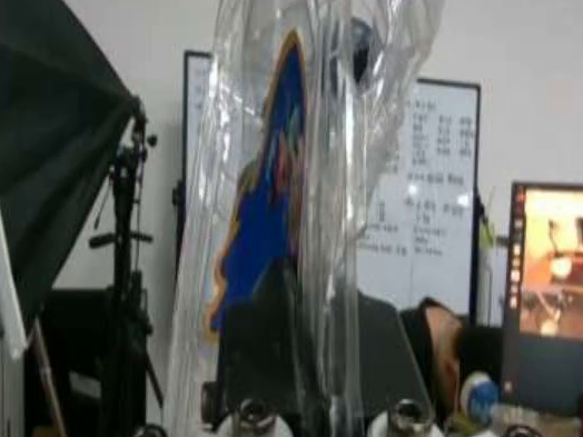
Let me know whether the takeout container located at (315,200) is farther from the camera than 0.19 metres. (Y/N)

N

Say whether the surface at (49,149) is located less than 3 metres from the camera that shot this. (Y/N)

Y

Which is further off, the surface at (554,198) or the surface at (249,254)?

The surface at (554,198)

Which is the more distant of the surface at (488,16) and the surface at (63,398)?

The surface at (488,16)

